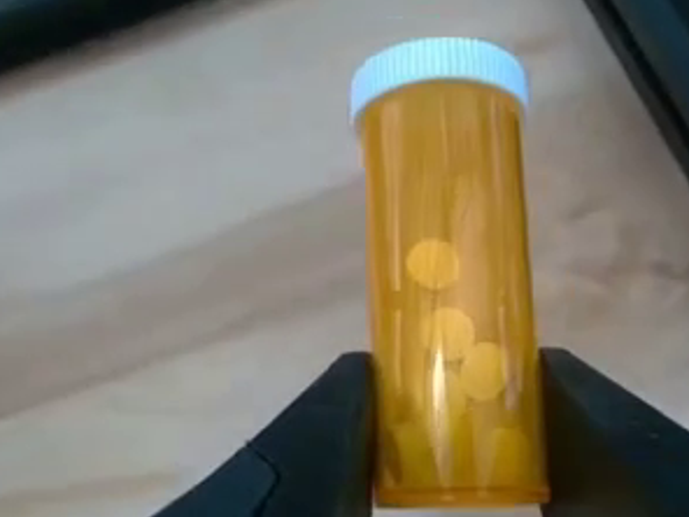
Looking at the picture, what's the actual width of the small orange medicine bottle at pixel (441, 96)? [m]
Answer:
About 0.022 m.
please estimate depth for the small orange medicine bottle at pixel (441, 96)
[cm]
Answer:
About 10.6 cm.
